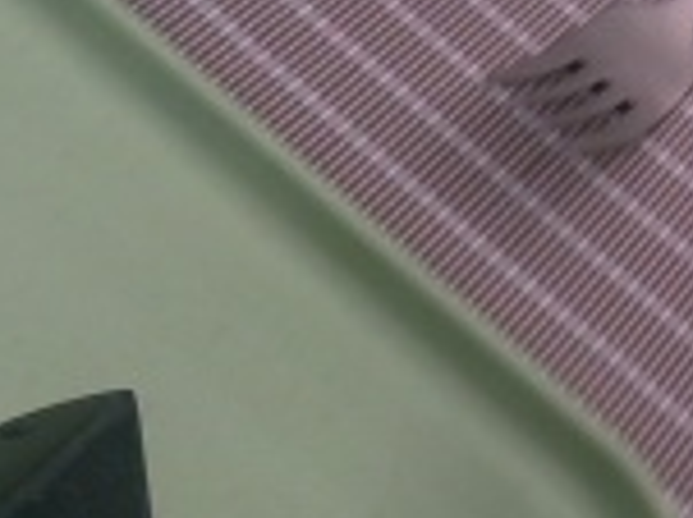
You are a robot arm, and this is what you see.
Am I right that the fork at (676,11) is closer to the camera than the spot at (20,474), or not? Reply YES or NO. NO
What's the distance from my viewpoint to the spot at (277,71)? 0.176 m
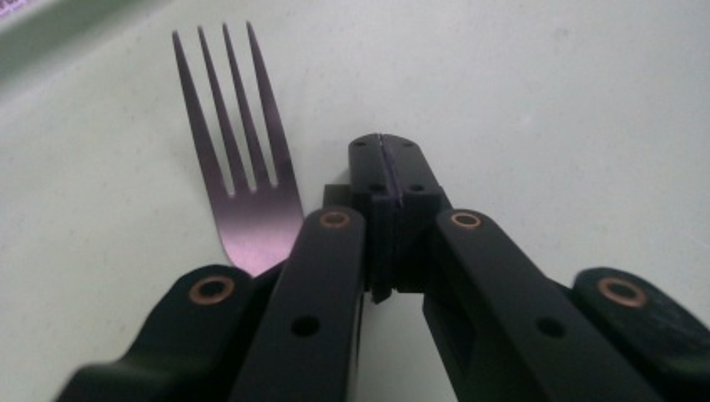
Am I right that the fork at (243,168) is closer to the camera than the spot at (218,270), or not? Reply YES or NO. NO
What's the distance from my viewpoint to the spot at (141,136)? 0.096 m
